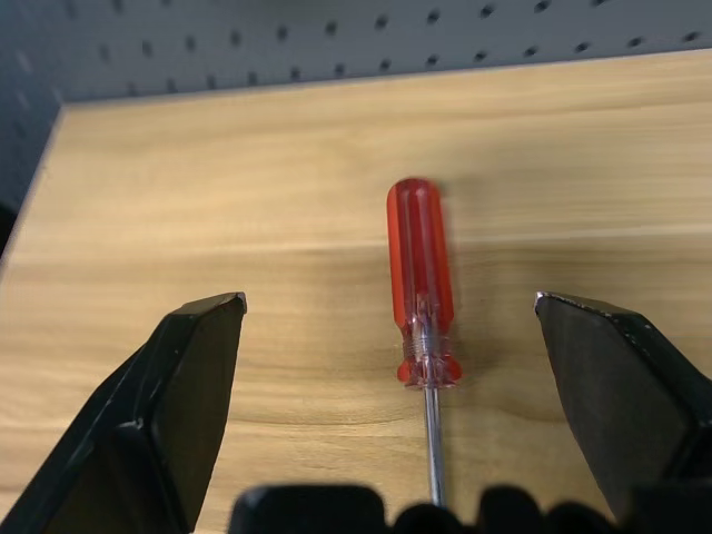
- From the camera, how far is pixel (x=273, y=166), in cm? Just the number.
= 22.4
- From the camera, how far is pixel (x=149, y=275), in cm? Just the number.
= 21.0
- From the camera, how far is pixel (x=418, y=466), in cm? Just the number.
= 15.4
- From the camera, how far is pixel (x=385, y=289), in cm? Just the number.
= 18.5
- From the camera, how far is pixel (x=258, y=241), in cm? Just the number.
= 20.6
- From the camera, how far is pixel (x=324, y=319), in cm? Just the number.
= 18.3
